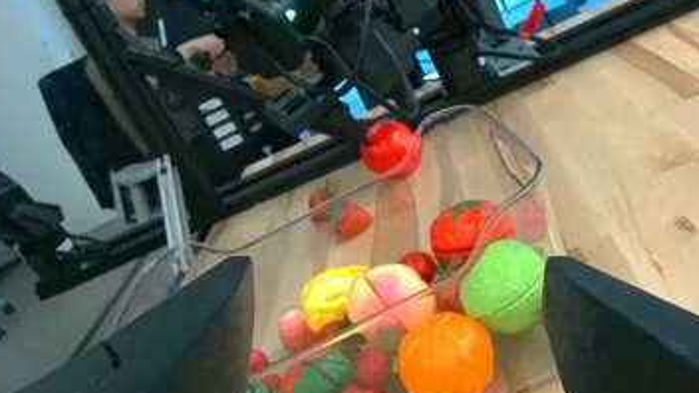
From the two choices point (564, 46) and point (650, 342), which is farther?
point (564, 46)

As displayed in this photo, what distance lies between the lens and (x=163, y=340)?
7.4 centimetres

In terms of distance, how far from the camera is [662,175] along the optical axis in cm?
44.5

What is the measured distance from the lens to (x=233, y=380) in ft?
0.29

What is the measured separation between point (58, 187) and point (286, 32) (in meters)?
3.99

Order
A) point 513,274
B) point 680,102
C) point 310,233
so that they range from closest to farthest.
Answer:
point 513,274
point 680,102
point 310,233

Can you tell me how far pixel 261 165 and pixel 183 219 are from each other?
0.496 ft

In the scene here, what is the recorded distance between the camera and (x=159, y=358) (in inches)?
2.74

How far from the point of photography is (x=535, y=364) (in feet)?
1.08

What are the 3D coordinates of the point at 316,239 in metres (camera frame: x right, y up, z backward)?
(-0.032, -0.041, -0.627)

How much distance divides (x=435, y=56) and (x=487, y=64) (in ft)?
0.23

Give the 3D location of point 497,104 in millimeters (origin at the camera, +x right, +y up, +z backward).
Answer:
(166, 104, -722)

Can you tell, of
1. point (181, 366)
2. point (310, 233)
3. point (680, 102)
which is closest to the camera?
point (181, 366)

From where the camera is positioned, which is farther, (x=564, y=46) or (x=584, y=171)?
(x=564, y=46)

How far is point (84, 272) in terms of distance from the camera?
2.940ft

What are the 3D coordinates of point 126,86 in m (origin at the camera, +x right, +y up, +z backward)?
(-0.257, 0.128, -0.742)

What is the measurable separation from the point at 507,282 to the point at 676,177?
20.7cm

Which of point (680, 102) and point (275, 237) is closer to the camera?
point (680, 102)

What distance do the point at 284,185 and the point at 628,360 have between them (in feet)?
2.43

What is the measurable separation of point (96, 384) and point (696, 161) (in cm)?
46.0

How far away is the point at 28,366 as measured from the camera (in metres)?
3.31

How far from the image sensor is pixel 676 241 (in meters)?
0.38

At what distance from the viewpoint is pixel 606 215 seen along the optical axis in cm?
43.6
